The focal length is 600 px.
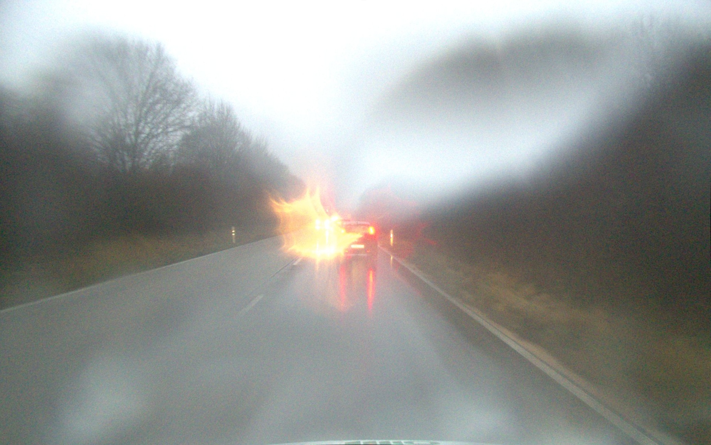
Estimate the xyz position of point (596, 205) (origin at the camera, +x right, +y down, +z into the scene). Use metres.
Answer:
(6.68, -0.35, 17.01)

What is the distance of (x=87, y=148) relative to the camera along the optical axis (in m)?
22.7

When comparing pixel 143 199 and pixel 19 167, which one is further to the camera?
pixel 143 199

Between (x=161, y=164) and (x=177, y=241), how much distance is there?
467 centimetres

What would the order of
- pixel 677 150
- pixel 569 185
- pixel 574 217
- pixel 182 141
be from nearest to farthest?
pixel 677 150, pixel 574 217, pixel 569 185, pixel 182 141

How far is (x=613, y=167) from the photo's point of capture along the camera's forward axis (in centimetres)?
1599

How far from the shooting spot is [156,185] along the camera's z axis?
3241cm

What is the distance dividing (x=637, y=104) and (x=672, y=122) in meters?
0.95

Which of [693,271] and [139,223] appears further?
[139,223]

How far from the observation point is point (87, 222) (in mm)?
22771

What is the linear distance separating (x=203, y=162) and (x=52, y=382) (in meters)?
42.5

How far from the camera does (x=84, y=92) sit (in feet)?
100

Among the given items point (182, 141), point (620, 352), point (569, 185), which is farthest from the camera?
point (182, 141)

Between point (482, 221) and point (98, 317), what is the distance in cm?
2340

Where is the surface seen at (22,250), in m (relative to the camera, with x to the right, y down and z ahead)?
(-10.00, 0.90, 17.61)

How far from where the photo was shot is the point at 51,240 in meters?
19.9

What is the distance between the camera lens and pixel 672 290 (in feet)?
45.0

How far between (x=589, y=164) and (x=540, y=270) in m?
4.54

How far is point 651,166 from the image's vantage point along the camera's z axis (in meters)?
14.1

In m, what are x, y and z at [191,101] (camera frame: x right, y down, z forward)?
(-9.95, -6.53, 34.98)

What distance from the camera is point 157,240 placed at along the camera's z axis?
2961 cm

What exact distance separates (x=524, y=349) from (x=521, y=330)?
1.13 m

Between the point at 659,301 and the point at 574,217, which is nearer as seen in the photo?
the point at 659,301
